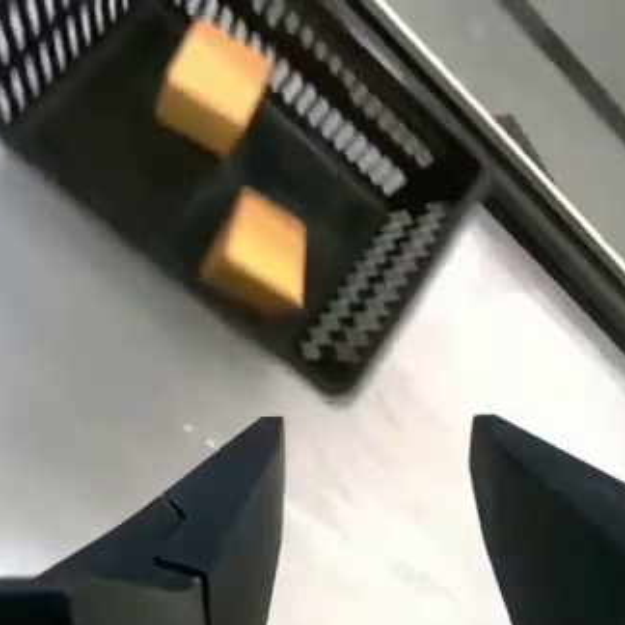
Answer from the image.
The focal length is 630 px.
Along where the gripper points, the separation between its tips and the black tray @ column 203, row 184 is 15.1 centimeters.
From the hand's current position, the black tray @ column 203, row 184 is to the left.
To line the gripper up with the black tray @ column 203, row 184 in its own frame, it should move 6.1 centimeters left and 2.7 centimeters up.
